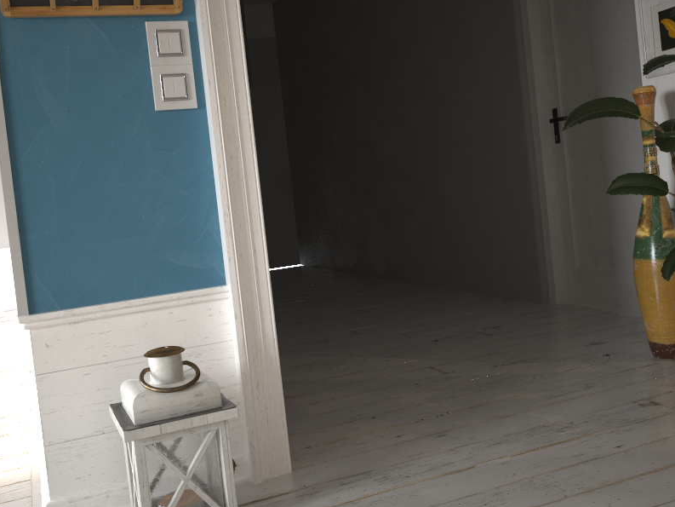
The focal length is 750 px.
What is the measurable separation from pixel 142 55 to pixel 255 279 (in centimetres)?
73

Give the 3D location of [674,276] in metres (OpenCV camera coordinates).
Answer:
(1.35, 0.09, 3.05)

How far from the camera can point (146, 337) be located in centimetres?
218

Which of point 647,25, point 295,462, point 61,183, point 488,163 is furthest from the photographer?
point 488,163

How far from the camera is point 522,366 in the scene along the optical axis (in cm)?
327

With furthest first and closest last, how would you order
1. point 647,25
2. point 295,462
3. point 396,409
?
point 647,25
point 396,409
point 295,462

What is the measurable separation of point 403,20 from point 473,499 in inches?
175

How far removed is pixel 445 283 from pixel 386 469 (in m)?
3.51

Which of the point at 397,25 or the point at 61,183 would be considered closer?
the point at 61,183

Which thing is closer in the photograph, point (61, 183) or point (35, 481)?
point (61, 183)

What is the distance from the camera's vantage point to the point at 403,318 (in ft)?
15.3

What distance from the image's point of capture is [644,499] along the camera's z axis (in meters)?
1.92

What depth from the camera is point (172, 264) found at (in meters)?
2.20

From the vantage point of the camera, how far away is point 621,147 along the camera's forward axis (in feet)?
13.2

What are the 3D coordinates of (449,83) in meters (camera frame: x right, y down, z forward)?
(0.79, -1.20, 5.25)

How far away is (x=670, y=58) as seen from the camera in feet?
8.27

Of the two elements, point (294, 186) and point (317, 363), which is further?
point (294, 186)

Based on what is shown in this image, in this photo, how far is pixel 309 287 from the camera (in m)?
6.63

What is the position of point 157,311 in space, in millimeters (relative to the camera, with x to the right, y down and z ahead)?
(-521, 167, 2187)

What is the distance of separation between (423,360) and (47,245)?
1989 mm

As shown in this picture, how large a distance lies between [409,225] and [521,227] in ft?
4.84

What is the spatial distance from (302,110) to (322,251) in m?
1.53

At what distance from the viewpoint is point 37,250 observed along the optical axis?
2.06 meters
